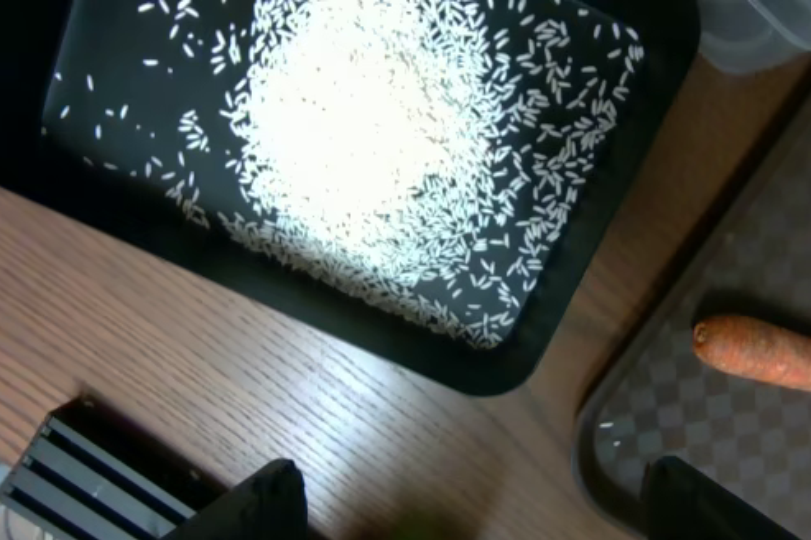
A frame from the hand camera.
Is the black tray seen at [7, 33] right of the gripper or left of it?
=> left
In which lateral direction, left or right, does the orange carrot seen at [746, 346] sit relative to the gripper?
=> right
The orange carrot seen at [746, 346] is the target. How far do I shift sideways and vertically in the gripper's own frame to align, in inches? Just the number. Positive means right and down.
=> 4.9, 2.1
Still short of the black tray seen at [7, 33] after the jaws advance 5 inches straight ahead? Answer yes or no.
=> Yes
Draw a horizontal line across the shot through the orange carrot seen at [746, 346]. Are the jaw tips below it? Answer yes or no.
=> Yes
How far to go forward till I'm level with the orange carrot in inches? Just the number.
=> 5.3
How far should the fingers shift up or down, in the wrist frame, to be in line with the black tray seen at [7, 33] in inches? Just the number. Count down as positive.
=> -2.9
